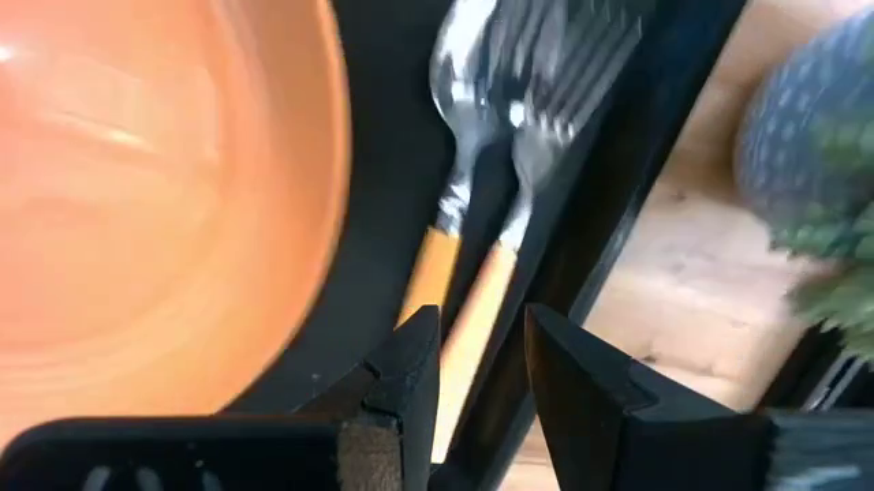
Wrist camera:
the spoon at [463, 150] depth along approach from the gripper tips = 7.6 cm
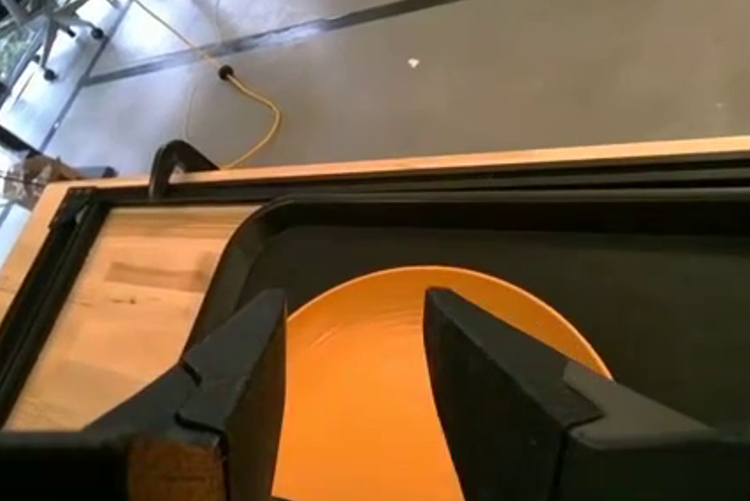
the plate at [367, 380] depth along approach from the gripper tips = 23.8 cm
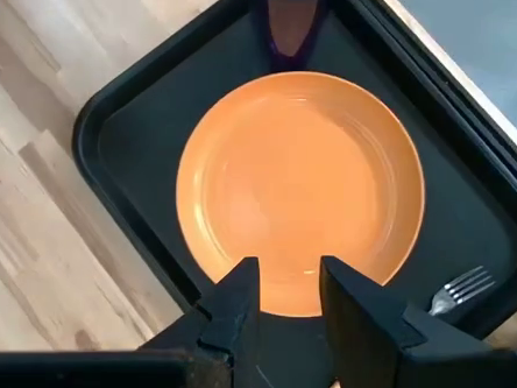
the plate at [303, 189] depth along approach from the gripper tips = 29.7 cm
